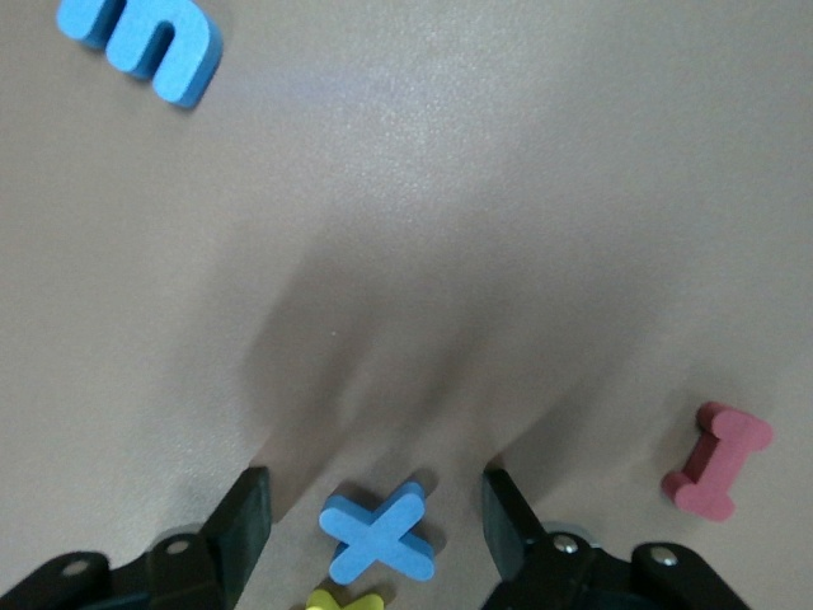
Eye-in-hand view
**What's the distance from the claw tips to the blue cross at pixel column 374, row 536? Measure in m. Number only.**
0.022

